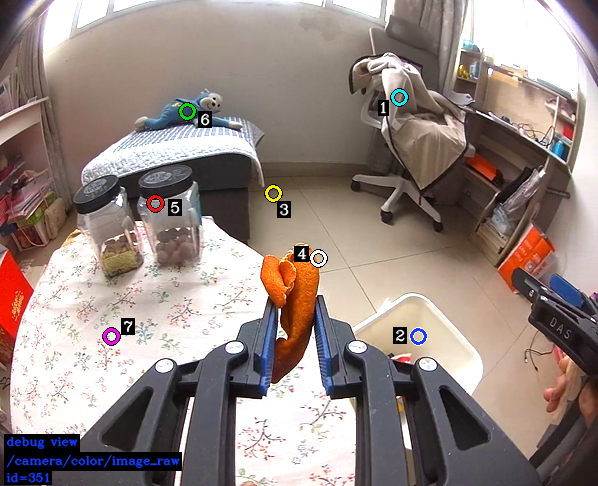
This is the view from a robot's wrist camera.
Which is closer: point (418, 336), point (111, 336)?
Point (111, 336)

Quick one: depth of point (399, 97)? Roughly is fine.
About 0.68 m

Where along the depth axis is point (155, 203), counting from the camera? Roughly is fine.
About 0.30 m

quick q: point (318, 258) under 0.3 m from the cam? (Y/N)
N

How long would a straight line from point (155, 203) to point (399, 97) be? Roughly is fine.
About 0.89 m

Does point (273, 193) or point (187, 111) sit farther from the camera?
Point (273, 193)

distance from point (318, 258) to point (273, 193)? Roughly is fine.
About 0.49 m

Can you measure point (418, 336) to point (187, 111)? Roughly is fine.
About 1.02 m

